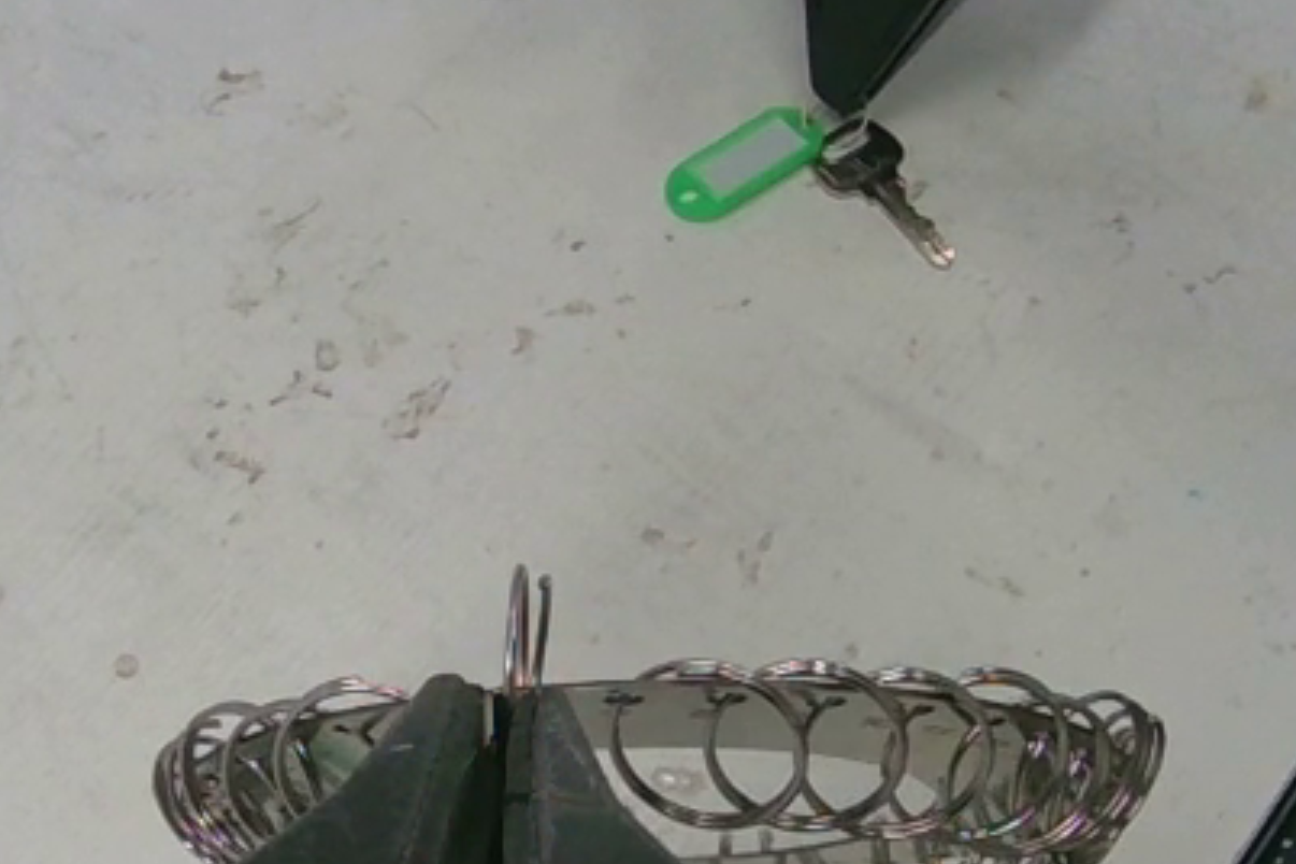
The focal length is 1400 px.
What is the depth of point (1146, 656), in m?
0.324
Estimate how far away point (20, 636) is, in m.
0.367
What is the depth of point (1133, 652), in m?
0.324
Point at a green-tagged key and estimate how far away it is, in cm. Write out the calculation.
Position in the image: (772, 146)
Opposite edges: (671, 209), (813, 120)
Apparent size = √((813 − 671)² + (209 − 120)²) = 168 px
Actual size ≈ 4.8 cm
Depth = focal length × actual size ÷ apparent size = 1400 × 4.8 ÷ 168 = 40.0 cm
